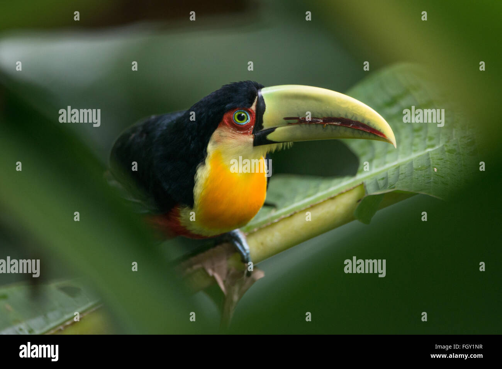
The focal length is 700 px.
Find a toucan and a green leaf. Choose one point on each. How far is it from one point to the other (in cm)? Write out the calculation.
Toucan: at (220, 139), depth ≈ 50.7 cm
Green leaf: at (390, 164), depth ≈ 45.6 cm
Gap in the image plane ≈ 11.5 cm
Depth gap = 50.7 − 45.6 = 5.1 cm
Distance = √(gap in the image plane² + depth gap²) = √(11.5² + 5.1²) = 12.6 cm
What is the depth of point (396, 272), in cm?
36.0
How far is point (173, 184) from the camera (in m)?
0.518
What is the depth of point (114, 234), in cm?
25.3
